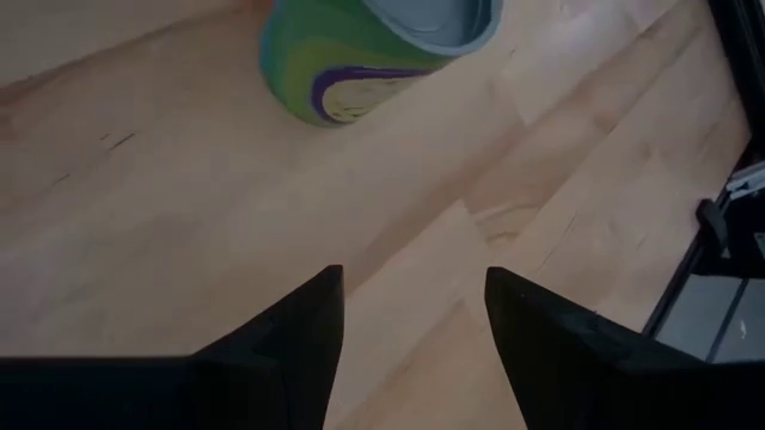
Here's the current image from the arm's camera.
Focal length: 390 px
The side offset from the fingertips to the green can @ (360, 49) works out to 0.7 in to the left.
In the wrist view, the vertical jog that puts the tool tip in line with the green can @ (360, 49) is 2.5 in up.
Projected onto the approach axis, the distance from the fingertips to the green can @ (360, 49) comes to 1.3 in.
